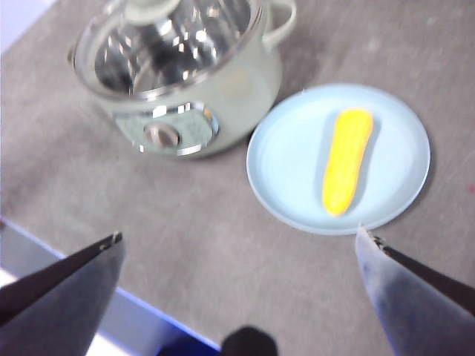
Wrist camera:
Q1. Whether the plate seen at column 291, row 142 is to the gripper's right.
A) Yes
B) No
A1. A) Yes

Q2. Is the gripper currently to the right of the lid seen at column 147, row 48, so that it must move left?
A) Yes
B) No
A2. A) Yes

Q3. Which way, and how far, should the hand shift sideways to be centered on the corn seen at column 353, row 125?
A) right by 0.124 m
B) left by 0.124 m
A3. A) right by 0.124 m

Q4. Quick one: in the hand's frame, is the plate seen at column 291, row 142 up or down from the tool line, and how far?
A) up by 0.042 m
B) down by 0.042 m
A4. B) down by 0.042 m

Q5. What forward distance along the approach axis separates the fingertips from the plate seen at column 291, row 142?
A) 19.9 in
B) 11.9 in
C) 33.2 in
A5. B) 11.9 in

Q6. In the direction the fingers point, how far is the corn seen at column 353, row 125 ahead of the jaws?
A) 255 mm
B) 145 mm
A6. A) 255 mm

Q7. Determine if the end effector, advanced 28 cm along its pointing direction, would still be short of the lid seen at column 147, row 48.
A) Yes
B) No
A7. A) Yes

